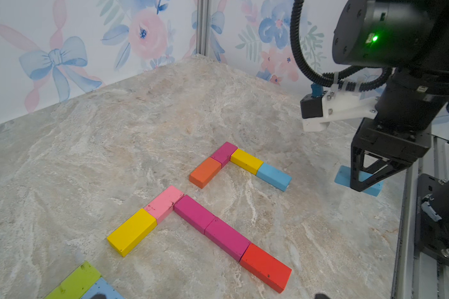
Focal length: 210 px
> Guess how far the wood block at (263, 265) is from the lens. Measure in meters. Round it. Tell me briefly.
Looking through the camera, the wood block at (263, 265) is about 0.27m away.
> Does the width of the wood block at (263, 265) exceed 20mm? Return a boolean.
true
